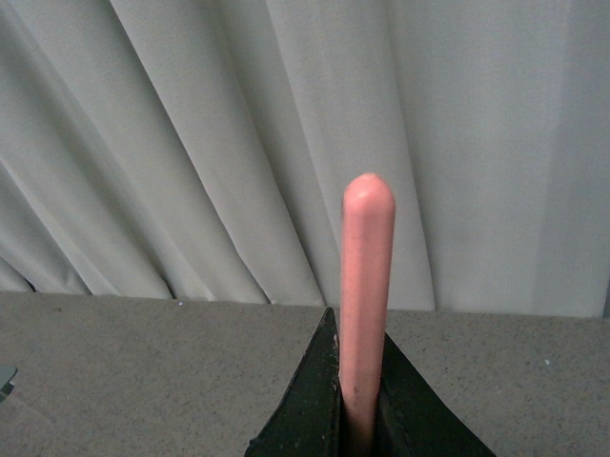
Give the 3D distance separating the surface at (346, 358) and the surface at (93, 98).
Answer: 41.9 cm
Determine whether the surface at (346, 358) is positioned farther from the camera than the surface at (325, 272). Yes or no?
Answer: No
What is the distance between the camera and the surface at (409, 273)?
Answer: 42.7 cm
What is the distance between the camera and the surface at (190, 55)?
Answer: 32.2 cm
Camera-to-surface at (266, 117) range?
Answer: 37.9 cm
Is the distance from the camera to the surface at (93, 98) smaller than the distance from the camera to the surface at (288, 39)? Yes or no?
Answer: No
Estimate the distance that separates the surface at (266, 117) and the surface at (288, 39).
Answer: 10.8 cm
